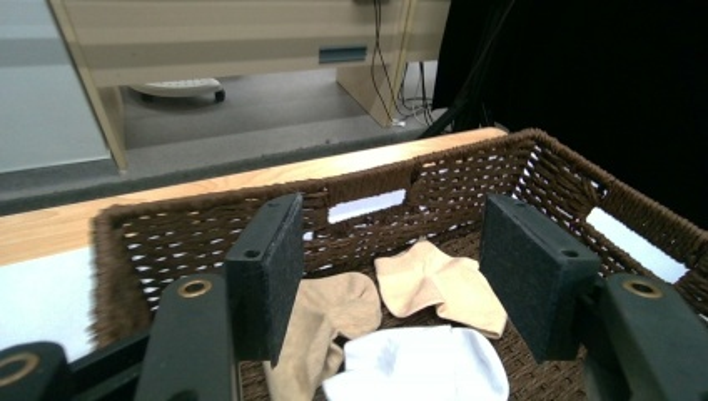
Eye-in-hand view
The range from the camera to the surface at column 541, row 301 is 7.4 centimeters.
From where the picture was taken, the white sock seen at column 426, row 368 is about 24.1 centimeters away.
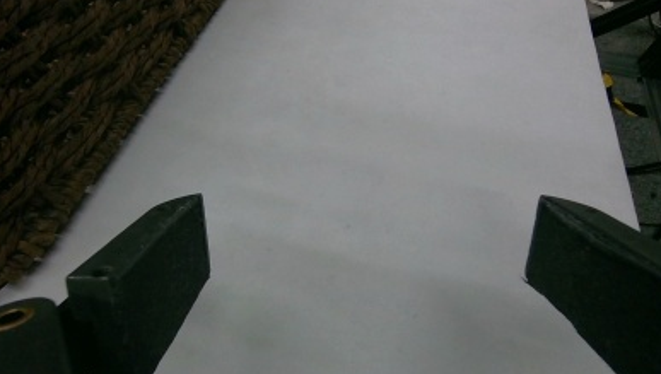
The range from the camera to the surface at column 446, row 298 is 11.6 centimeters.
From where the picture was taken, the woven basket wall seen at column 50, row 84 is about 11.3 centimeters away.
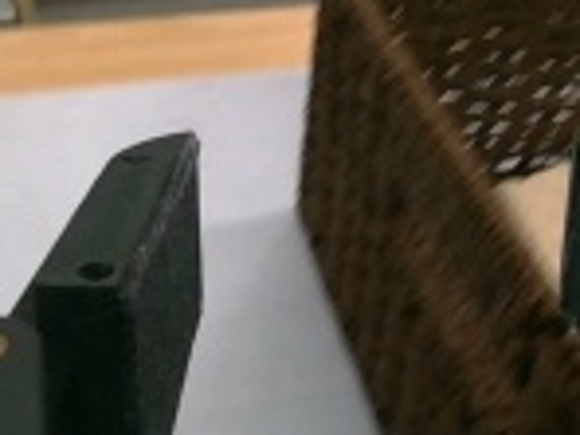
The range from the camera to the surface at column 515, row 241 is 19.3 centimeters.
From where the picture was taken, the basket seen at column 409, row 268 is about 25.3 centimeters away.
